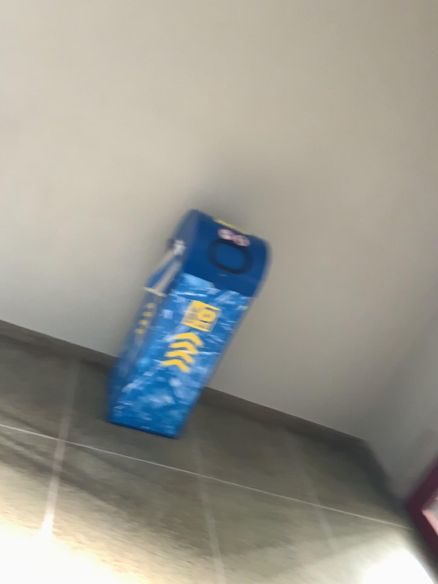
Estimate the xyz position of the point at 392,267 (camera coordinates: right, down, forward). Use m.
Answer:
(1.01, -0.14, 2.86)

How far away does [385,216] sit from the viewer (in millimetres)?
2727

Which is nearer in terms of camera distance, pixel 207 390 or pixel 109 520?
pixel 109 520

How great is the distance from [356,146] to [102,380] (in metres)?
1.83

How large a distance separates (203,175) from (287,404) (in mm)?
1549

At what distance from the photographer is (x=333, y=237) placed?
107 inches

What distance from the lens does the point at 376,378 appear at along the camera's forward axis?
10.4 feet

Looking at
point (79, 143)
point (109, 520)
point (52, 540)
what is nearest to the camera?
point (52, 540)

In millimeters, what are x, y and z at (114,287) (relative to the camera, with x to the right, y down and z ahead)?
(-571, -16, 2627)

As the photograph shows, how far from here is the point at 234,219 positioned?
8.54ft

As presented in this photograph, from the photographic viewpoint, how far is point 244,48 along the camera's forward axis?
227 cm

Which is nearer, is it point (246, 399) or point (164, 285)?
point (164, 285)

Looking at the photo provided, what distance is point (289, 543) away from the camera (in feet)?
7.16

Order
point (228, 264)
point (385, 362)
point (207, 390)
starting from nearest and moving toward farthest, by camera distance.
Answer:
1. point (228, 264)
2. point (207, 390)
3. point (385, 362)

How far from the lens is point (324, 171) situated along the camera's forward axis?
257cm

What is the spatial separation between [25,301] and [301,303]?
1.53 m

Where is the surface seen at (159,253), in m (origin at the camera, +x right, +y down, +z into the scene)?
(-0.32, -0.20, 2.59)

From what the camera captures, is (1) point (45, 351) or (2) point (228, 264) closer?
(2) point (228, 264)

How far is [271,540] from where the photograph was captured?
2141mm

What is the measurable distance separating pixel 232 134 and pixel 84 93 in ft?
2.36

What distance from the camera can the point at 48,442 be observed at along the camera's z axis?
2.05 metres

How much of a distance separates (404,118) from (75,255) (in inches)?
72.5

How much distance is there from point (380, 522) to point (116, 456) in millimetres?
1519
